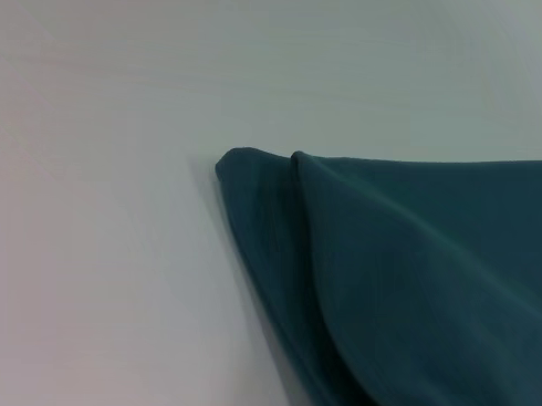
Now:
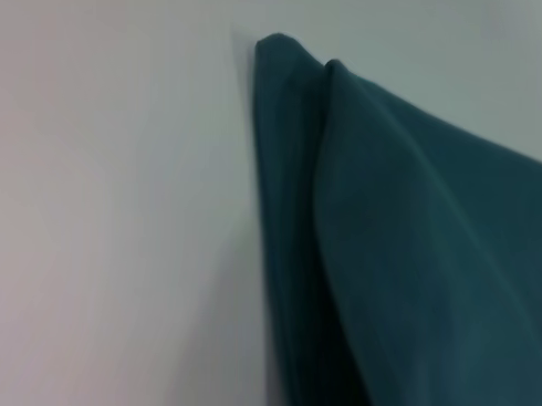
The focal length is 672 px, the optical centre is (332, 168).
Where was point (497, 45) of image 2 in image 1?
[458, 55]
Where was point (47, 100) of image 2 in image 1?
out of view
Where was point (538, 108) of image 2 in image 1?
[520, 103]
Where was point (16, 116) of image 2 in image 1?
out of view
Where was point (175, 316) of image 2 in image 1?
out of view
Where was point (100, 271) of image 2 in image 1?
out of view
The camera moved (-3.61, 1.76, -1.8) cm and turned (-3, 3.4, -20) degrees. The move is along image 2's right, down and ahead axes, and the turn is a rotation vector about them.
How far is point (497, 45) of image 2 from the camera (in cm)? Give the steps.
Same point in image 1: (458, 55)
Lens distortion: small
Corrected for the turn = (458, 55) rotated by (3, -3.4, 20) degrees = (456, 64)
Parallax in x = 456 - 497 = -41 px
Pixels from centre = 456 - 332 = 124 px
Depth = (focal length * move right - pixels from centre * move ahead) / parallax = (672 * (-3.61) - 124 * (-1.8)) / (-41) = (-2425.92 - (-223.2)) / (-41) = -2202.72 / (-41) = 53.7 cm
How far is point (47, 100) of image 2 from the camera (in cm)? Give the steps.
Same point in image 1: out of view, so can't triangulate
Depth: about 22.9 cm
